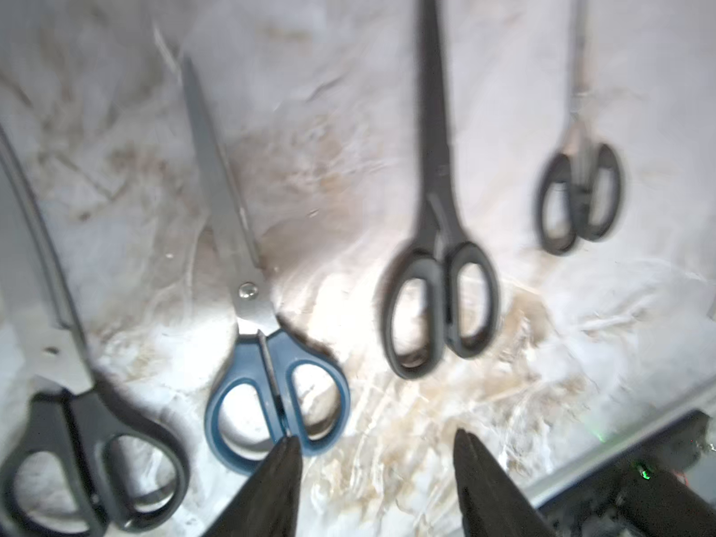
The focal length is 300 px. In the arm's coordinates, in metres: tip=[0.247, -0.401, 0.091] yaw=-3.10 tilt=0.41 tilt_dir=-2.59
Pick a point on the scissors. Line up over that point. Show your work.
Scissors: at (75, 424)
Spot straight below the gripper: (337, 352)
Offset right in the picture ≈ -0.105 m
Offset up in the picture ≈ -0.010 m
Picture right, in the arm's axes = (cos(yaw), sin(yaw)) = (cos(-3.10), sin(-3.10)) = (-0.999, -0.042)
Picture up, in the arm's axes = (-sin(yaw), cos(yaw)) = (0.042, -0.999)
Move = offset right × picture right + offset up × picture up = -0.105 × (-0.999, -0.042) + (-0.010) × (0.042, -0.999) = (0.104, 0.014) m
Goal = tip + move = (0.247, -0.401) + (0.104, 0.014) = (0.351, -0.387) m
Distance to move = √(0.104² + 0.014²) = 0.105 m
Lined up already (within 0.02 m)? 0.105 ≥ 0.02, so no
